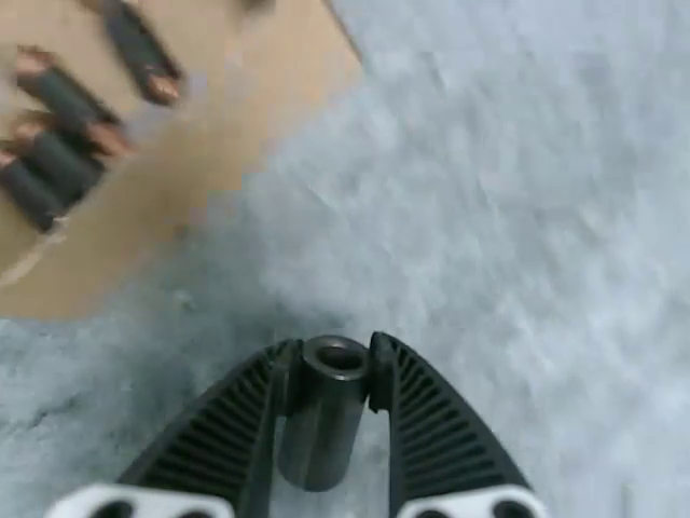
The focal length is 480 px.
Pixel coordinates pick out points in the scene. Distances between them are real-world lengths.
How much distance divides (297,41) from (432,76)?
5.0 cm

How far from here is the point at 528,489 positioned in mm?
79

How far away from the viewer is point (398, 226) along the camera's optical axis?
16.7 cm

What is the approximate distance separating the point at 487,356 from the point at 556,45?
102mm

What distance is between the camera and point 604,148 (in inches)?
5.93

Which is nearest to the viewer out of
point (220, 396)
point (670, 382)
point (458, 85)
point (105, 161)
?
point (220, 396)

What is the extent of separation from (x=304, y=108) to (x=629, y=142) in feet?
0.350

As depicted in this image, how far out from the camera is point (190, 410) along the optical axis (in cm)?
9.4

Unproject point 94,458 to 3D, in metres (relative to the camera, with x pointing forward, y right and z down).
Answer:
(0.193, -0.104, 0.079)

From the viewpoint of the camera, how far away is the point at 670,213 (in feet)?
0.473

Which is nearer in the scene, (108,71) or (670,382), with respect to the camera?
(670,382)

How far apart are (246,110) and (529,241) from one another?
99mm

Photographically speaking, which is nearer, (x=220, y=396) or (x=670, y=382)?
(x=220, y=396)

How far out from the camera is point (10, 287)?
0.150m

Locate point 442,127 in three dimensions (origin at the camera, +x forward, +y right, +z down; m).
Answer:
(0.165, 0.029, -0.045)

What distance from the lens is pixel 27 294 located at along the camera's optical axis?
0.520ft

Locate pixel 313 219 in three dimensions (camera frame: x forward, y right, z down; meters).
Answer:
(0.177, -0.016, -0.015)

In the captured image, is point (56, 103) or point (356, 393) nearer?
point (356, 393)

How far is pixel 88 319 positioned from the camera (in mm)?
201

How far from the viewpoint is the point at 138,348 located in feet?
0.633

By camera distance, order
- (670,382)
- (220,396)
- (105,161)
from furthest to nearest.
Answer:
(105,161) > (670,382) > (220,396)

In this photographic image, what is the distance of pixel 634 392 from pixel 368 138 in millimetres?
117

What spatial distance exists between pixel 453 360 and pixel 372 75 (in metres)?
0.103
